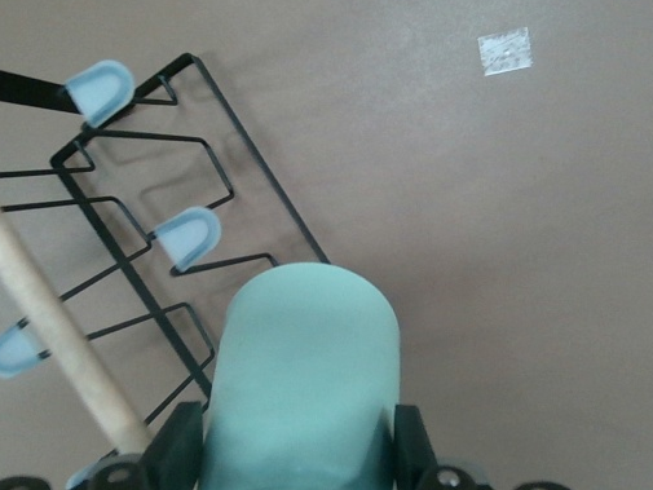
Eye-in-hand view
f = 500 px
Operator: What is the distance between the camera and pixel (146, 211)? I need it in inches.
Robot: 14.3
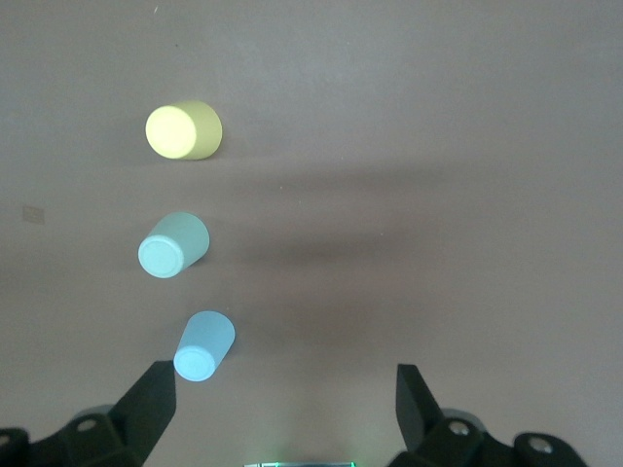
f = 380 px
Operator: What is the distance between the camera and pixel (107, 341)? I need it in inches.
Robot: 23.2
